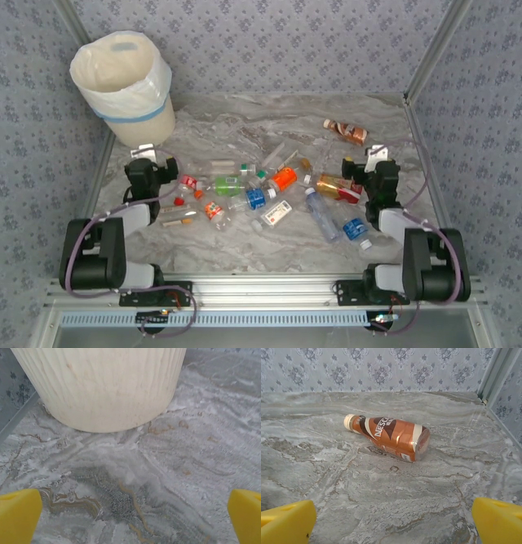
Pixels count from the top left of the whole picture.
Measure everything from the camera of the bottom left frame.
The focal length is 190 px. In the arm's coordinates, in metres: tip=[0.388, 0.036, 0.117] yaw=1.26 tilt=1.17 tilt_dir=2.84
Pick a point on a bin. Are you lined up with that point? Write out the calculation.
Bin: pixel (94, 362)
Spot straight below the gripper: (136, 543)
Gap right in the image ~ -0.034 m
Gap up in the image ~ 0.120 m
Image right, in the arm's axes = (cos(yaw), sin(yaw)) = (cos(1.26), sin(1.26)) = (0.306, 0.952)
Image up, in the arm's axes = (-sin(yaw), cos(yaw)) = (-0.952, 0.306)
Move = gap right * image right + gap up * image up = -0.034 * (0.306, 0.952) + 0.120 * (-0.952, 0.306) = (-0.125, 0.004) m
Target = tip + move = (0.388, 0.036) + (-0.125, 0.004) = (0.263, 0.040) m
Length of the move = sqrt((-0.125)**2 + 0.004**2) = 0.125 m
Lined up (within 0.02 m)? 0.125 >= 0.02, so no
